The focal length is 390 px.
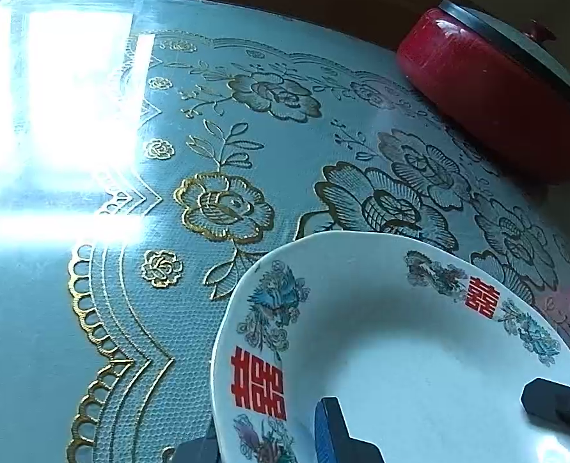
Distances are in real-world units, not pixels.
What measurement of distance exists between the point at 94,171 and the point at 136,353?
4.51 inches

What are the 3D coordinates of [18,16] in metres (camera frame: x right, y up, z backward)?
(-0.311, 0.282, -0.344)

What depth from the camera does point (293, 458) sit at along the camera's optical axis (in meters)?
0.099

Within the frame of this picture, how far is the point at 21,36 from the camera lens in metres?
0.306

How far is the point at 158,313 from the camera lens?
0.517 ft

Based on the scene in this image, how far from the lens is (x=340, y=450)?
0.084 metres

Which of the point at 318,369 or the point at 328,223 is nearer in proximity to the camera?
the point at 318,369

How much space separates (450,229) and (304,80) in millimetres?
215

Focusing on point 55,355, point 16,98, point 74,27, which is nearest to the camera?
point 55,355

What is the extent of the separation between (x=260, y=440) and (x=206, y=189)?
15.7 centimetres

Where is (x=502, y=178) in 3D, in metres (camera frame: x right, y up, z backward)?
(0.266, 0.077, -0.430)

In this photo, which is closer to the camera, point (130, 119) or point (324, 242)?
point (324, 242)

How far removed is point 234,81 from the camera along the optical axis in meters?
0.336

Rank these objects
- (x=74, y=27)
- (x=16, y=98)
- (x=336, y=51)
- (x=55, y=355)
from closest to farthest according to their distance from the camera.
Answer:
1. (x=55, y=355)
2. (x=16, y=98)
3. (x=74, y=27)
4. (x=336, y=51)

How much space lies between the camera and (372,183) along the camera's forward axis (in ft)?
0.955

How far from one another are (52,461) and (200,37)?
42.1cm

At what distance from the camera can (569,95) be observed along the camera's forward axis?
15.25 inches

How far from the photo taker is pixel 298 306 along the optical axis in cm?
13.4

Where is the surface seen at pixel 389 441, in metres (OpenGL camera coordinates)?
(0.041, -0.079, -0.131)

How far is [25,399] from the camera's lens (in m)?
0.112

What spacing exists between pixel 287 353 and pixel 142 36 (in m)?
0.373

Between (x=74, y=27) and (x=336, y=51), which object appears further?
(x=336, y=51)

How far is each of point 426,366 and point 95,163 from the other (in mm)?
206
